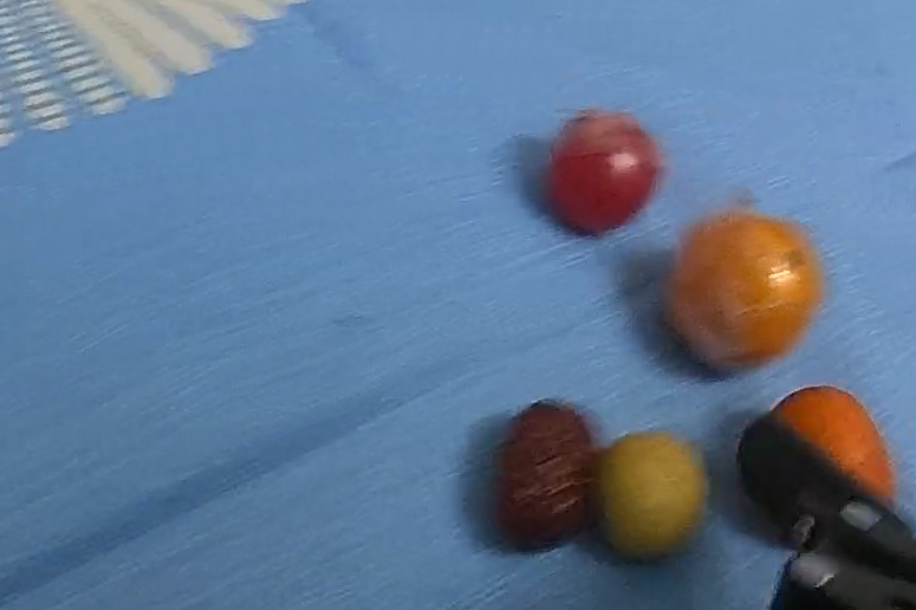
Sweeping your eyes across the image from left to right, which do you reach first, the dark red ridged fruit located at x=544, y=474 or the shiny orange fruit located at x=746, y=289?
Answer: The dark red ridged fruit.
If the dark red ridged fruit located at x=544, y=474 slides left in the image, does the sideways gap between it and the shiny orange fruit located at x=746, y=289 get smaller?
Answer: No.
